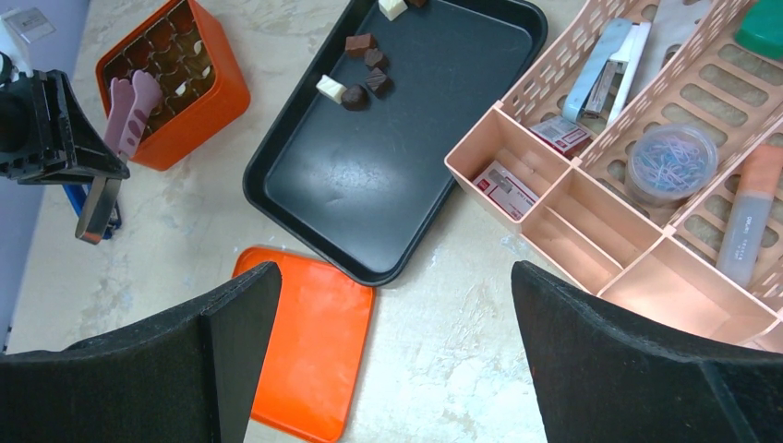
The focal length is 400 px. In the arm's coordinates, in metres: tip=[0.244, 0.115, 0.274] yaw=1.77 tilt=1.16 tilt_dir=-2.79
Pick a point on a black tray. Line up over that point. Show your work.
Black tray: at (349, 180)
Spot straight below the gripper: (489, 304)
Error right in the picture ≈ -0.152 m
Error up in the picture ≈ 0.146 m
Picture right, in the arm's axes = (cos(yaw), sin(yaw)) = (cos(1.77), sin(1.77)) = (-0.198, 0.980)
Picture up, in the arm's axes = (-sin(yaw), cos(yaw)) = (-0.980, -0.198)
Move = error right × picture right + error up × picture up = -0.152 × (-0.198, 0.980) + 0.146 × (-0.980, -0.198) = (-0.113, -0.178) m
Goal = tip + move = (0.244, 0.115) + (-0.113, -0.178) = (0.131, -0.063) m
Length of the move = √((-0.113)² + (-0.178)²) = 0.211 m
Lined up before moving (within 0.02 m)? 0.211 ≥ 0.02, so no
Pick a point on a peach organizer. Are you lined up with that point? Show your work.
Peach organizer: at (654, 274)
Spot straight below the gripper: (489, 304)
Error right in the picture ≈ 0.142 m
Error up in the picture ≈ 0.021 m
Picture right, in the arm's axes = (cos(yaw), sin(yaw)) = (cos(1.77), sin(1.77)) = (-0.198, 0.980)
Picture up, in the arm's axes = (-sin(yaw), cos(yaw)) = (-0.980, -0.198)
Move = error right × picture right + error up × picture up = 0.142 × (-0.198, 0.980) + 0.021 × (-0.980, -0.198) = (-0.049, 0.135) m
Goal = tip + move = (0.244, 0.115) + (-0.049, 0.135) = (0.195, 0.250) m
Length of the move = √((-0.049)² + 0.135²) = 0.144 m
Lined up (within 0.02 m)? 0.144 ≥ 0.02, so no
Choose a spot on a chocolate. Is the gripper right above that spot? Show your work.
Chocolate: at (363, 41)
Spot straight below the gripper: (489, 304)
Error right in the picture ≈ -0.128 m
Error up in the picture ≈ 0.311 m
Picture right, in the arm's axes = (cos(yaw), sin(yaw)) = (cos(1.77), sin(1.77)) = (-0.198, 0.980)
Picture up, in the arm's axes = (-sin(yaw), cos(yaw)) = (-0.980, -0.198)
Move = error right × picture right + error up × picture up = -0.128 × (-0.198, 0.980) + 0.311 × (-0.980, -0.198) = (-0.279, -0.187) m
Goal = tip + move = (0.244, 0.115) + (-0.279, -0.187) = (-0.035, -0.072) m
Length of the move = √((-0.279)² + (-0.187)²) = 0.336 m
Lined up (within 0.02 m)? 0.336 ≥ 0.02, so no
